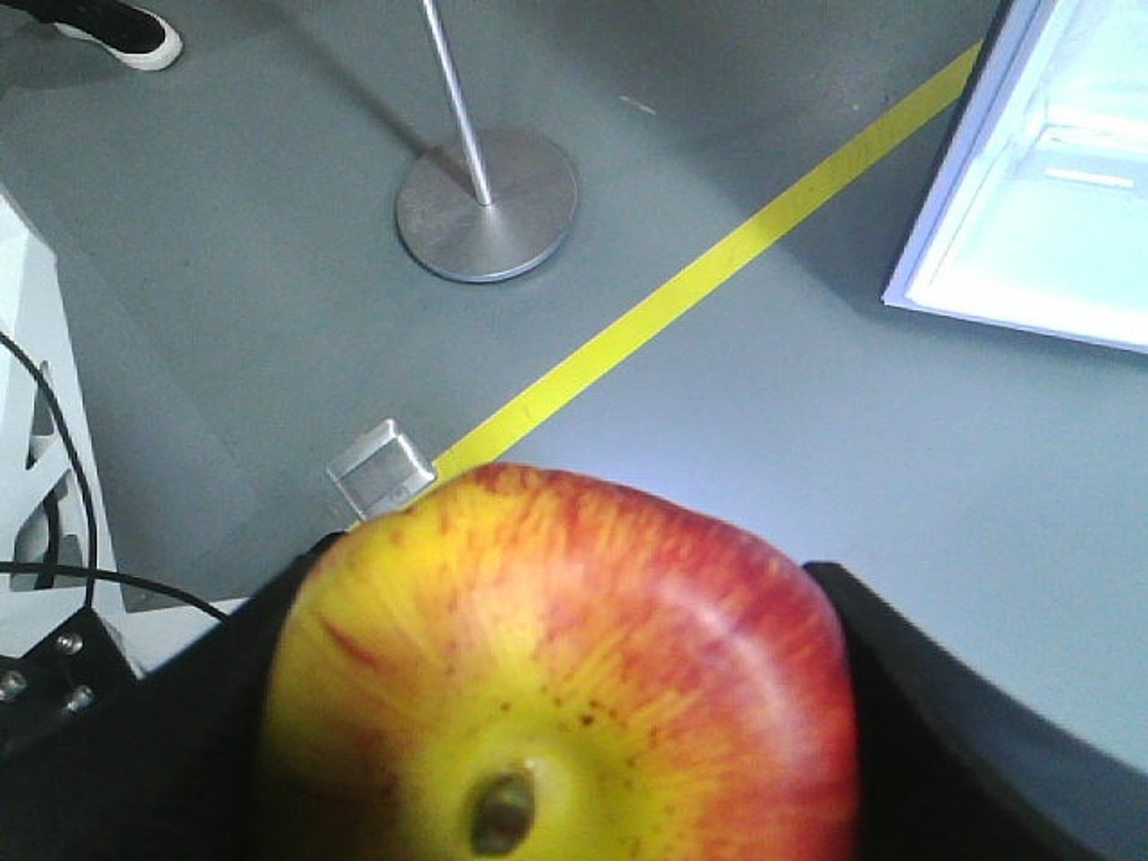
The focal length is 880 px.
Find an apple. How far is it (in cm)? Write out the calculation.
Pixel: (540, 664)
Edges: (273, 662), (845, 662)
Apparent size = 845 − 273 = 572 px
Actual size ≈ 6.0 cm
Depth = focal length × actual size ÷ apparent size = 880 × 6.0 ÷ 572 = 9.2 cm
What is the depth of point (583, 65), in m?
1.518
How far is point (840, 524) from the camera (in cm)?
113.6
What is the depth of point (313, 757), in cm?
8.8
